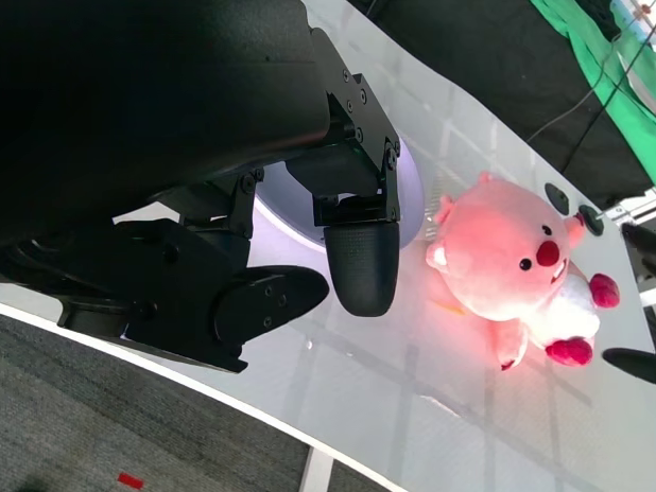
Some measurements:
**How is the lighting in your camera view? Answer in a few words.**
Bright, with reflections on the table

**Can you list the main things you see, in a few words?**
Pink plush toy, white table, round light-purple object, green cloth

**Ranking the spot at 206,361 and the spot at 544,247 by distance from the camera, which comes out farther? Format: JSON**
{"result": "spot at 544,247"}

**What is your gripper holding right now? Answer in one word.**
Nothing

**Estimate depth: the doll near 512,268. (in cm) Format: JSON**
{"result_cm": 33.7}

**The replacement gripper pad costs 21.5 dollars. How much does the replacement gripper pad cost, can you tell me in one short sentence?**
The replacement gripper pad costs 21.5 dollars.

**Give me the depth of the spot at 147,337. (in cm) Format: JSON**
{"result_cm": 8.3}

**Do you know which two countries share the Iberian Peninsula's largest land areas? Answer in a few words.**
Spain and Portugal

